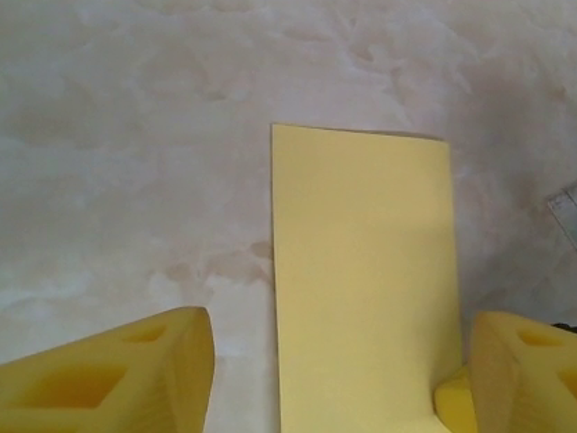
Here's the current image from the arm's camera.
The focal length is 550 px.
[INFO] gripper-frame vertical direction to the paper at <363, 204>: down
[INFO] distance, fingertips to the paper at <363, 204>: 17cm
